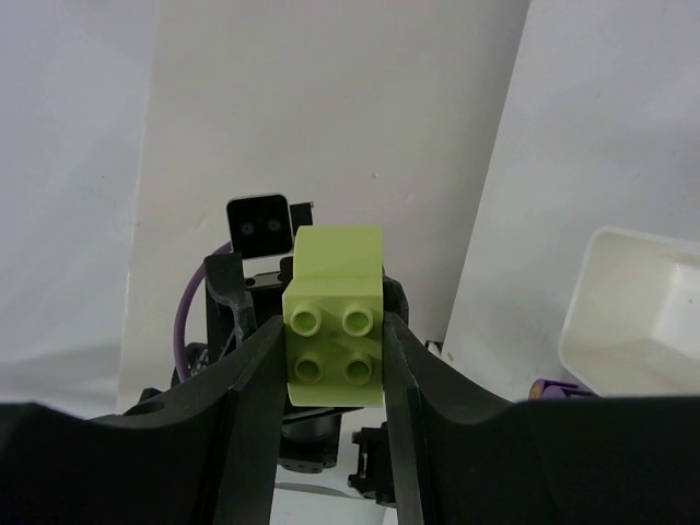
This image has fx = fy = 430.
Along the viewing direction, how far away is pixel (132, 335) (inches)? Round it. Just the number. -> 30
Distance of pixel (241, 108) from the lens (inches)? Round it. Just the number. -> 27
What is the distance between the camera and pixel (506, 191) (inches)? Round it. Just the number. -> 23
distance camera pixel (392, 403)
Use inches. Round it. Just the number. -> 4
